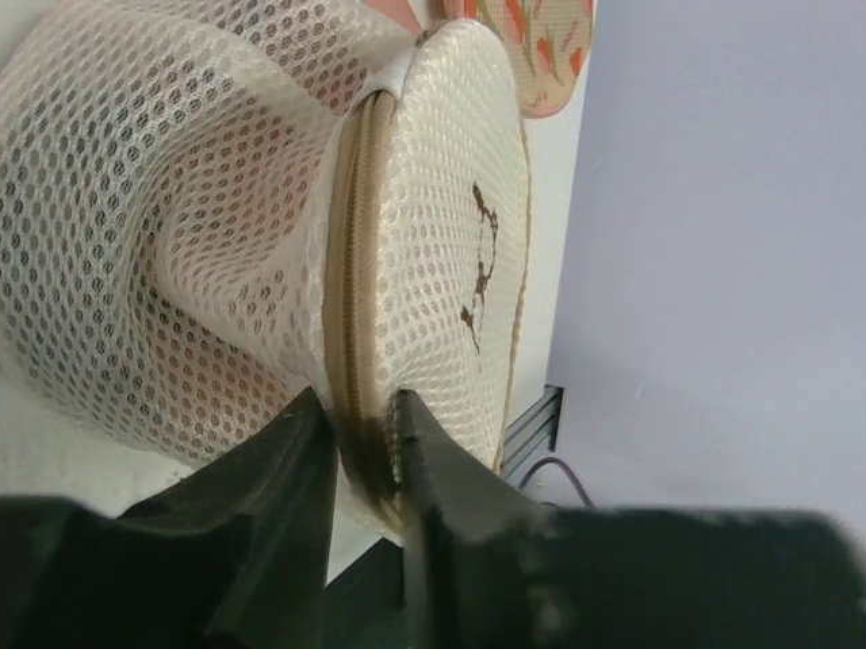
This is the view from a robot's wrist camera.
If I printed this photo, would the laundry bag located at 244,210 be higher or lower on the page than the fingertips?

higher

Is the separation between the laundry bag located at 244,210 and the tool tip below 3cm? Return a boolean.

false

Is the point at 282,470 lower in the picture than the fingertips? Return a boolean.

true

